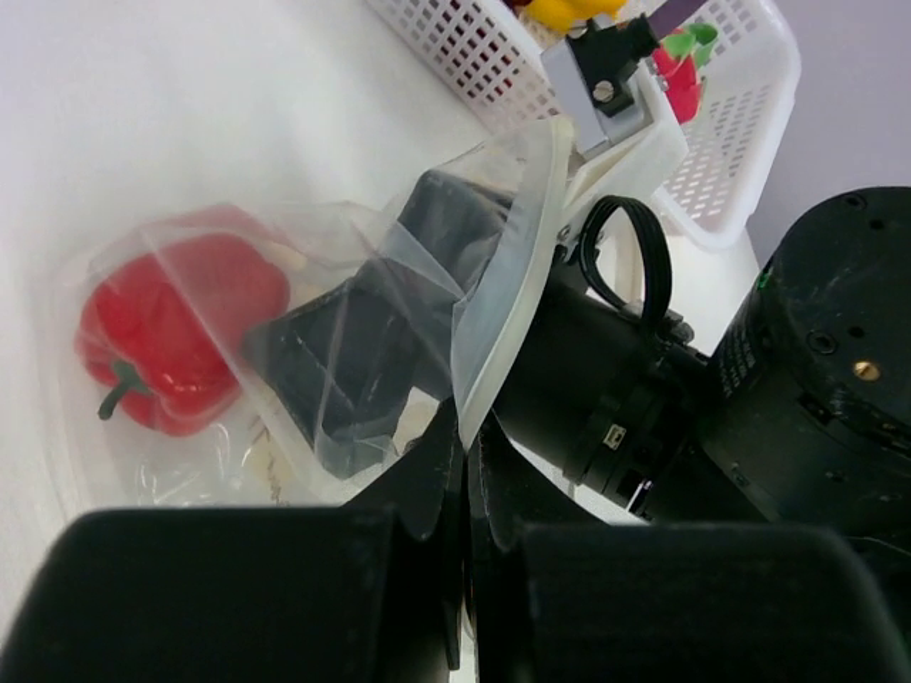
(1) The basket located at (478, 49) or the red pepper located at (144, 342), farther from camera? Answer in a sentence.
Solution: For the basket located at (478, 49) versus the red pepper located at (144, 342), the deeper object is the basket.
